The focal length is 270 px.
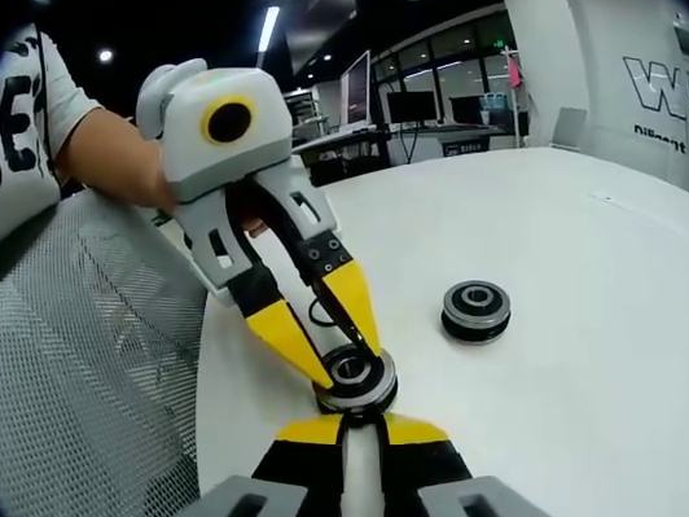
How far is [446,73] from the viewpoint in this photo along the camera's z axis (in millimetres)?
3205

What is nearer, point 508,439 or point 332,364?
point 508,439

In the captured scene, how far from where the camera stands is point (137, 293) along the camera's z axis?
0.636 feet

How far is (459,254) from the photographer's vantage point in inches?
9.34

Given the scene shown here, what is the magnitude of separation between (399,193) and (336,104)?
467.1 cm

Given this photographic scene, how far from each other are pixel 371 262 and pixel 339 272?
4.91 inches

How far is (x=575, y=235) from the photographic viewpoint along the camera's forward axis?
0.222m

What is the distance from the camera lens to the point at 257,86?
10.0cm

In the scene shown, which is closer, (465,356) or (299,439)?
(299,439)

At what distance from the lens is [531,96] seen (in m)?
1.712

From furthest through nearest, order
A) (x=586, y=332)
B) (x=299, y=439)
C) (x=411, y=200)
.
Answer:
(x=411, y=200), (x=586, y=332), (x=299, y=439)

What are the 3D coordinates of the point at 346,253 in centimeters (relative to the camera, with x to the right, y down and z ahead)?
(0.1, -0.3, 14.3)

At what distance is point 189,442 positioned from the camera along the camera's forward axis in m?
0.137

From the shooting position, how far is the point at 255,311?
122 mm

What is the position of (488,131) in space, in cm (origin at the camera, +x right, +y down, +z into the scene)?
(119.6, -111.1, 192.1)

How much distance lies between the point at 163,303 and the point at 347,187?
44.7cm

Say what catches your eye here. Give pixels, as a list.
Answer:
- black rubber ring [382, 384]

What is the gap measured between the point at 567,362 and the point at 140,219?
16.04 inches
